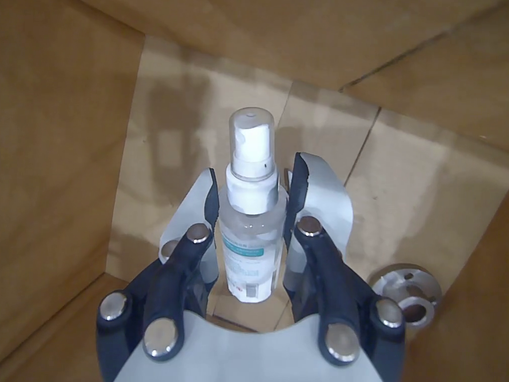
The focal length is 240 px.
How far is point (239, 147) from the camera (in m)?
0.098
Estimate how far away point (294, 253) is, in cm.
8.6
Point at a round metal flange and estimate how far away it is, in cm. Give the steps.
Pixel: (409, 285)
Endpoints: (387, 266), (433, 315)
Apparent size = sqrt((433 - 387)^2 + (315 - 266)^2) = 67 px
Real size: about 5.2 cm
Distance from the camera = focal length * real size / apparent size = 240 * 5.2 / 67 = 18.6 cm
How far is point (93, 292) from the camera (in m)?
0.198
